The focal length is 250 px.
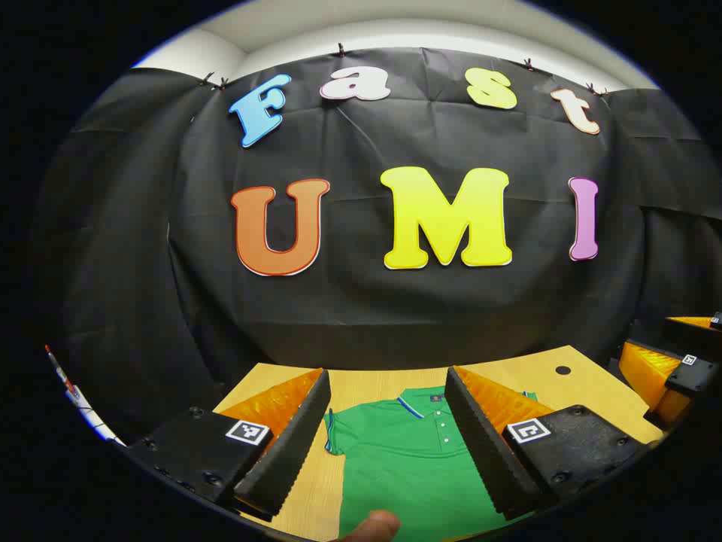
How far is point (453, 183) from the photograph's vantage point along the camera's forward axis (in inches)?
21.87

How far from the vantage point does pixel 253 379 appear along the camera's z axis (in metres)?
0.615

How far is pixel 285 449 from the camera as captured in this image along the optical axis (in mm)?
66

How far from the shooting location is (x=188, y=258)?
0.611 m

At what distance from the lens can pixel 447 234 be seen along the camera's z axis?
569 mm

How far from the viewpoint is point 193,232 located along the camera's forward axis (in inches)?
23.76

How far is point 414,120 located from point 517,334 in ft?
2.535

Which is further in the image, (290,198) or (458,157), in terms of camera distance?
(290,198)

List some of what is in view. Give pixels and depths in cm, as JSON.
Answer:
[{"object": "black cloth wall", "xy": [394, 301], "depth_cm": 61.2}, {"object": "green polo shirt", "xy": [404, 460], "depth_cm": 30.1}, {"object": "wooden table", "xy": [574, 379], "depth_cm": 38.0}]

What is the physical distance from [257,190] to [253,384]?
0.646 meters

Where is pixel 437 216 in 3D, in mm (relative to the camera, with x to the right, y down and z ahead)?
(189, -158, 570)

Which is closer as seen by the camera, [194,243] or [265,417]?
[265,417]

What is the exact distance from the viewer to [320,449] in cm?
34.7

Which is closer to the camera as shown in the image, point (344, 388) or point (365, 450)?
point (365, 450)

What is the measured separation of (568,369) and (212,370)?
1.162 meters

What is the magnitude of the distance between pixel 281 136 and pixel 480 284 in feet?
2.533

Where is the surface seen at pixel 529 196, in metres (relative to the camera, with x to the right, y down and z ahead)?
(0.456, -0.241, 0.519)

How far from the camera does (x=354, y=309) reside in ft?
2.076
